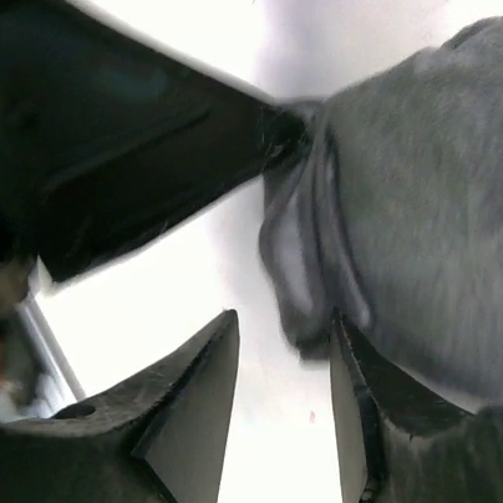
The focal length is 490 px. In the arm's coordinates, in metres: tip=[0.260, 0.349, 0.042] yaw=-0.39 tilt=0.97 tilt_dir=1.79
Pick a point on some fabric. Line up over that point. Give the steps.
Fabric: at (482, 203)
Going straight down, the gripper lands at: (323, 313)
Gap right in the picture ~ 0.050 m
Gap up in the picture ~ 0.037 m
Picture right, in the arm's axes = (cos(yaw), sin(yaw)) = (cos(-0.39), sin(-0.39)) = (0.925, -0.380)
Picture up, in the arm's axes = (-sin(yaw), cos(yaw)) = (0.380, 0.925)
Move = gap right * picture right + gap up * picture up = 0.050 * (0.925, -0.380) + 0.037 * (0.380, 0.925) = (0.060, 0.015) m
Target = tip + move = (0.260, 0.349) + (0.060, 0.015) = (0.320, 0.364) m
Length of the move = sqrt(0.060**2 + 0.015**2) = 0.062 m
Lined up before the move (within 0.02 m)? 0.062 >= 0.02, so no
